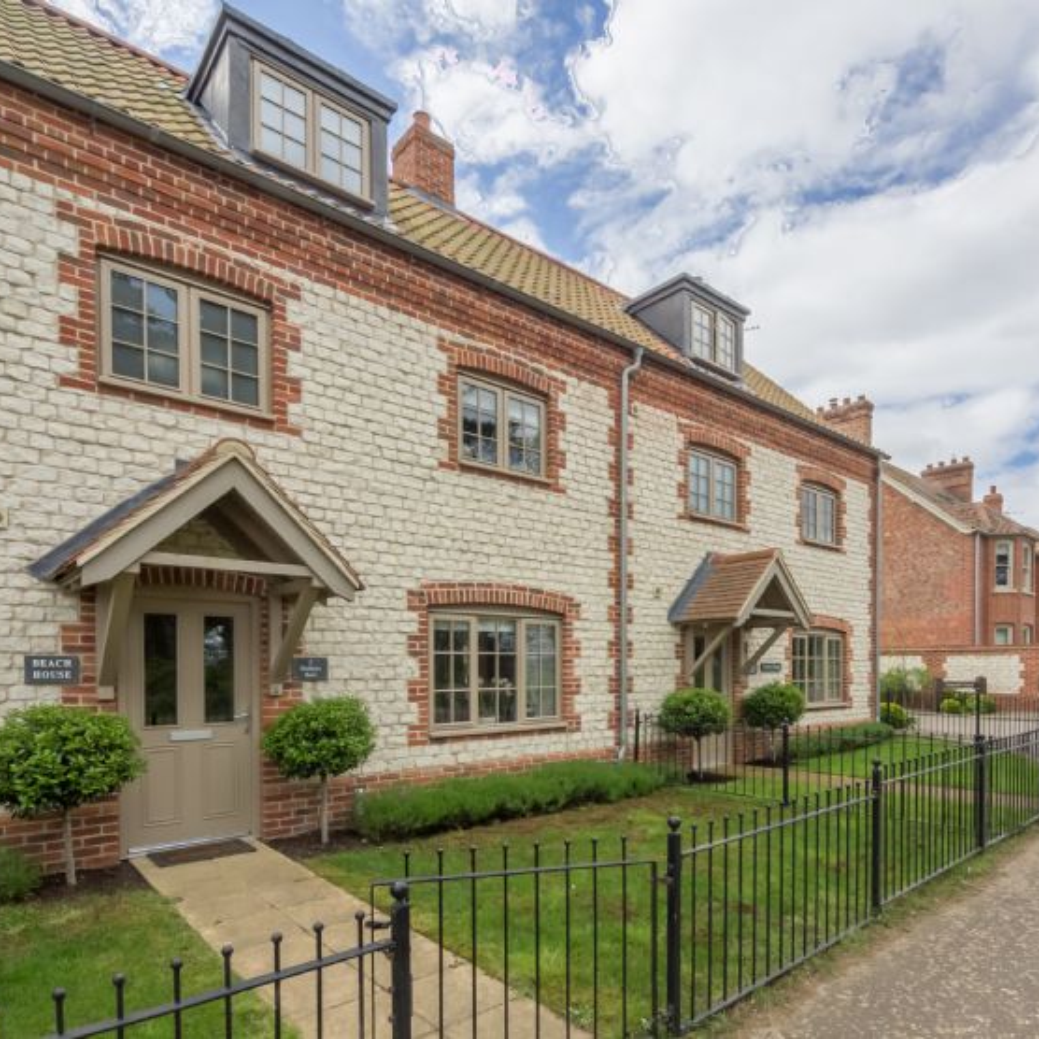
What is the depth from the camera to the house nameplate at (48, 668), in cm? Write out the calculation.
Edges: (23, 670), (80, 670)
Real span across the line of sight ≈ 41.3 cm
Span in pixels = 80 - 23 = 57 px
Focal length ≈ 610 px
Depth = focal length × real span / span in pixels = 610 × 41.3 / 57 = 442.0 cm
